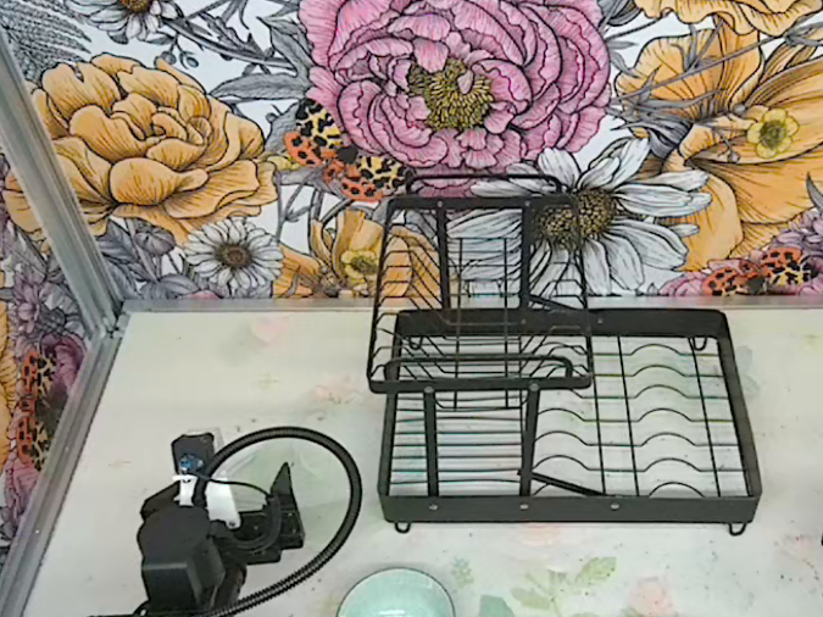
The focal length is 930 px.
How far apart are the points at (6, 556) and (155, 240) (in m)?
0.425
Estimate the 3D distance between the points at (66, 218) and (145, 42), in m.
0.263
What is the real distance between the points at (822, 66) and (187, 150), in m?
0.736
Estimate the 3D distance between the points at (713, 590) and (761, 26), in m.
0.600
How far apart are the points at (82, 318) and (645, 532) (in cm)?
79.1
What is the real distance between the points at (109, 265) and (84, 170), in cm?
15.1
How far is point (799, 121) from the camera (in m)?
1.069
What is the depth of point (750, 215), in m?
1.178
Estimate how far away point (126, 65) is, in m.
1.015
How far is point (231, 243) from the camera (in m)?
1.202
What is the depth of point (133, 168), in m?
1.116
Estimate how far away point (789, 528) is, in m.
1.022
